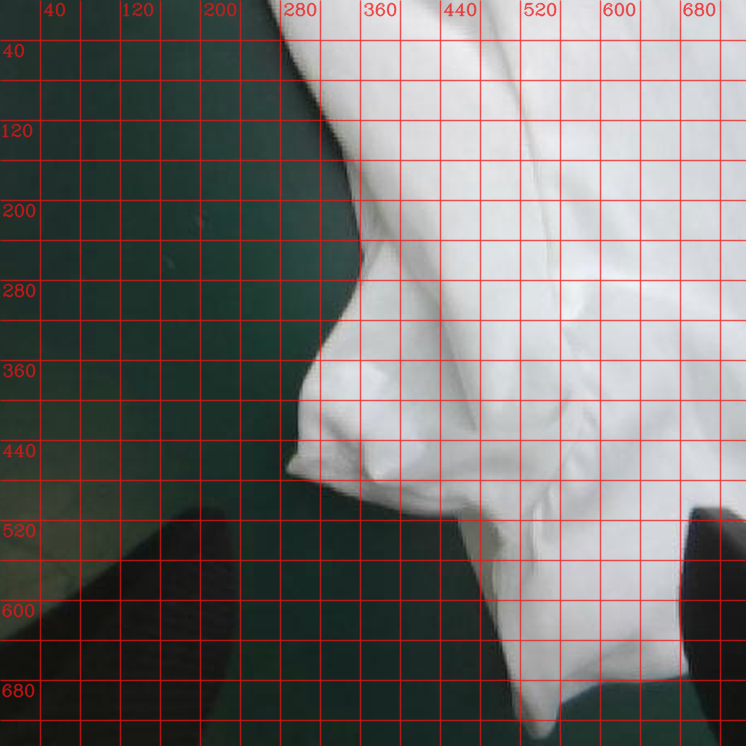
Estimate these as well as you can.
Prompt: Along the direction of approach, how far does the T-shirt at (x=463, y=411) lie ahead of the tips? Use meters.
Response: 0.104

